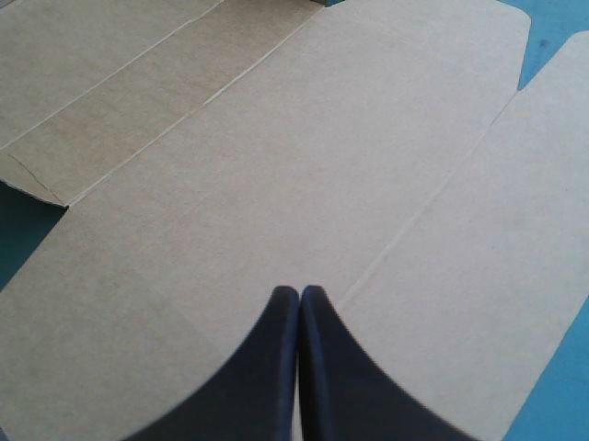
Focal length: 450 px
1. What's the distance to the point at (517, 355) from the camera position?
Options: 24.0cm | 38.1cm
24.0cm
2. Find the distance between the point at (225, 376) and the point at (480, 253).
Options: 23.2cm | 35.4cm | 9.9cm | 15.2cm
23.2cm
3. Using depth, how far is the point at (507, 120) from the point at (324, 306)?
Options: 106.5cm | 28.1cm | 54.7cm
28.1cm
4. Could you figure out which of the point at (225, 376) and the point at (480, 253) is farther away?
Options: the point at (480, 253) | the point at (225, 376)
the point at (480, 253)
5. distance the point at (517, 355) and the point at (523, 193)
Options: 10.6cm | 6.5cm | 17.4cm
10.6cm
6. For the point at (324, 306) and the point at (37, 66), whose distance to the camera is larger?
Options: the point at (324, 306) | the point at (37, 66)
the point at (37, 66)
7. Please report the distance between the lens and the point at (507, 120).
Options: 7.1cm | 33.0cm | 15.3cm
33.0cm
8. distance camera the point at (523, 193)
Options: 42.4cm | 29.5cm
29.5cm
